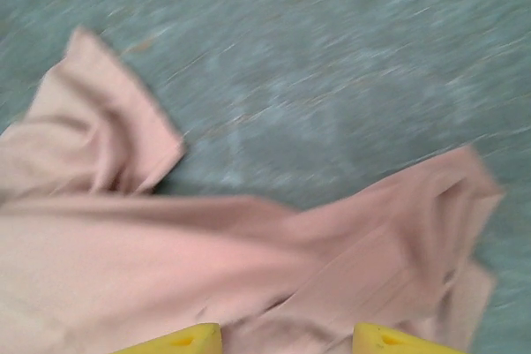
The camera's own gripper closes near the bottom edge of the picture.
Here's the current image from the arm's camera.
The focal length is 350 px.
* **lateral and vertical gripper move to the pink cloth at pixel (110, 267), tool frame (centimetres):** 10 to the left, then 5 down
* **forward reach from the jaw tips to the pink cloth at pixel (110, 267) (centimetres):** 10
